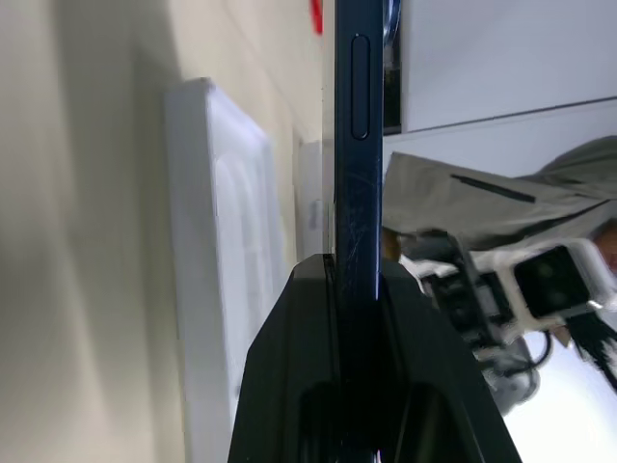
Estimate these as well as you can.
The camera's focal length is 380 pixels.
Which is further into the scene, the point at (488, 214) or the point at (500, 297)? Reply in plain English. Farther: the point at (488, 214)
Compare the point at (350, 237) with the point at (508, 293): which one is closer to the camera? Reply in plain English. Should be the point at (350, 237).
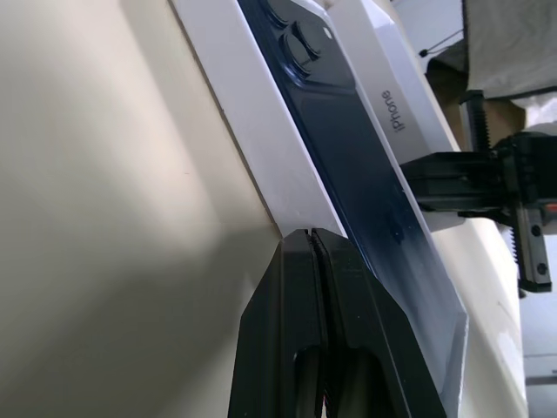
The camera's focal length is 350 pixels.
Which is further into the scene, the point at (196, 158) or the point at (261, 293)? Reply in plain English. Farther: the point at (196, 158)
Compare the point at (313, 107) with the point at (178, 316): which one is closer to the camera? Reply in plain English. Should be the point at (178, 316).
